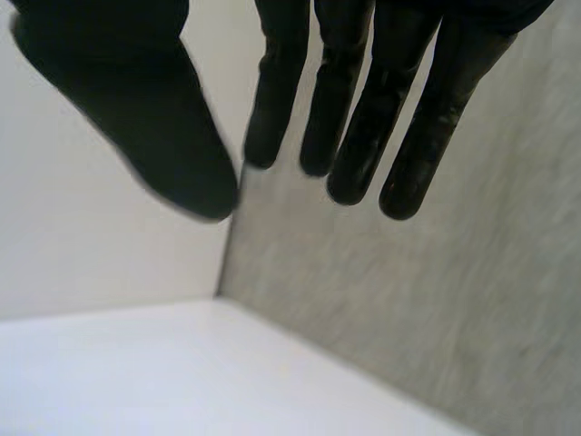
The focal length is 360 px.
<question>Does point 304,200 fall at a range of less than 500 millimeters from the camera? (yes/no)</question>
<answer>no</answer>
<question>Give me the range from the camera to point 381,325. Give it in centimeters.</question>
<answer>66.0 centimeters or so.</answer>
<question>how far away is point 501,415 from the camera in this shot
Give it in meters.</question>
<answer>Roughly 0.530 meters.</answer>
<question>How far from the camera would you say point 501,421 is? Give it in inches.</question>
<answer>It's 20.9 inches away.</answer>
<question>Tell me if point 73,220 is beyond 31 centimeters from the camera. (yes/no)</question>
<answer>yes</answer>
